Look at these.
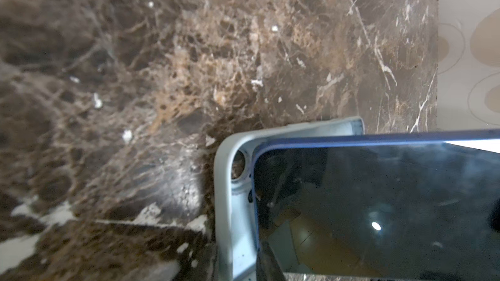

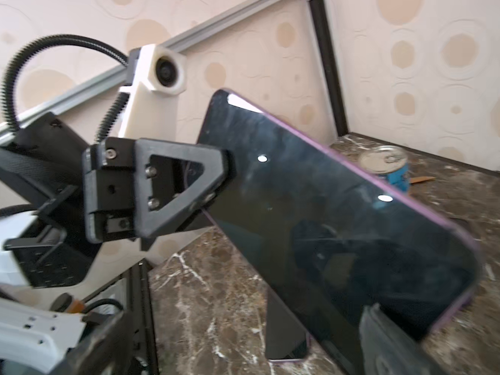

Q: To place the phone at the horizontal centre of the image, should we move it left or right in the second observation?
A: left
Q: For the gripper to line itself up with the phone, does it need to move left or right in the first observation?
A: right
